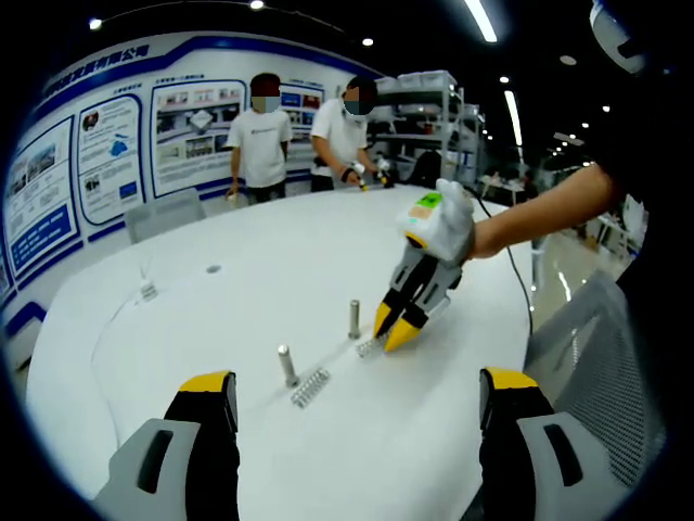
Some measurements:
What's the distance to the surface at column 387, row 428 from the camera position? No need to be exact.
Approximately 19 cm.
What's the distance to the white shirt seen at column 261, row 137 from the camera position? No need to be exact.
Approximately 130 cm.
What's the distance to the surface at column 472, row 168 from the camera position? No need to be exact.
Approximately 308 cm.
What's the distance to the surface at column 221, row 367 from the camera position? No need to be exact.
Approximately 24 cm.
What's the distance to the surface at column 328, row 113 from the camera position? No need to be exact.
Approximately 121 cm.
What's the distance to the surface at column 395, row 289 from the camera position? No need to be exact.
Approximately 28 cm.
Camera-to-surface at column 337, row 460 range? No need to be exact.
Approximately 15 cm.
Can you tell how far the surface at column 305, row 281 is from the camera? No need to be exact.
Approximately 43 cm.
